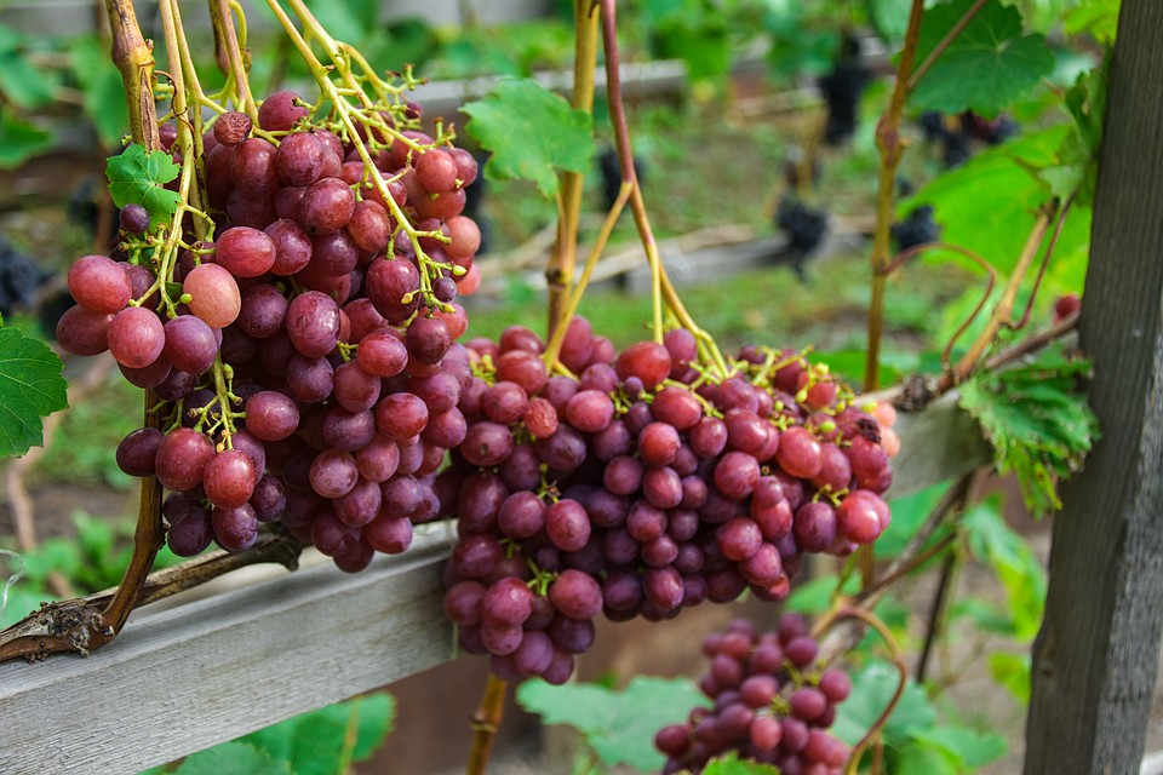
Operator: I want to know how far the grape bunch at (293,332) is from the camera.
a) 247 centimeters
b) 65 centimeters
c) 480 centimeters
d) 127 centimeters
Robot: b
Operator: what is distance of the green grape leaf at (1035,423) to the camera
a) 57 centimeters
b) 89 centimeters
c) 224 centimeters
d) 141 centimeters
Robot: b
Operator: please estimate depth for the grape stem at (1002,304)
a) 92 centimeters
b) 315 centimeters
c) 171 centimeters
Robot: a
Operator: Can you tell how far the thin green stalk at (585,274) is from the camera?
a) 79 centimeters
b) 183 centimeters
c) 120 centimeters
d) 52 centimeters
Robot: a
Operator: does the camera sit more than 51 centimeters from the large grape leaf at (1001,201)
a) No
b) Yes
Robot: b
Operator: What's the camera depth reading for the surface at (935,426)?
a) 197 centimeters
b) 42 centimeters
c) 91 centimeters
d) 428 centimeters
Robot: c
